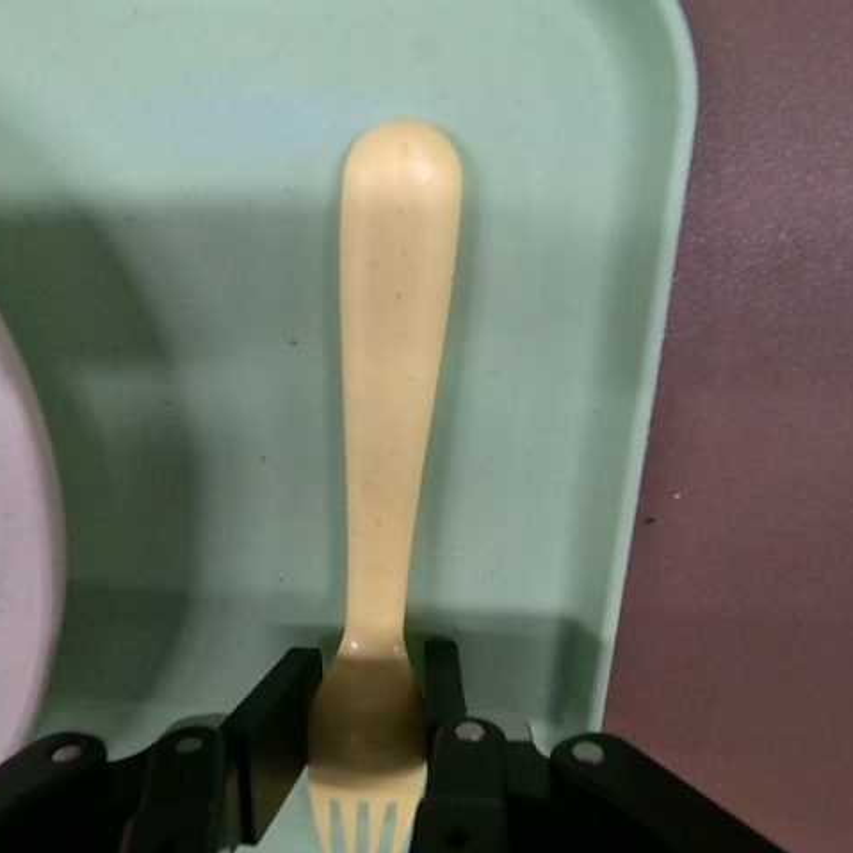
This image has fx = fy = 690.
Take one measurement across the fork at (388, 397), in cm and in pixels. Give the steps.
Actual size ≈ 13.3 cm
Opposite edges: (363, 809), (406, 120)
Size in the image = sqrt((406 - 363)^2 + (809 - 120)^2) = 690 px
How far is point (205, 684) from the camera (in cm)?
15.7
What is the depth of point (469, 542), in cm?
14.4
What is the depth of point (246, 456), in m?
0.143
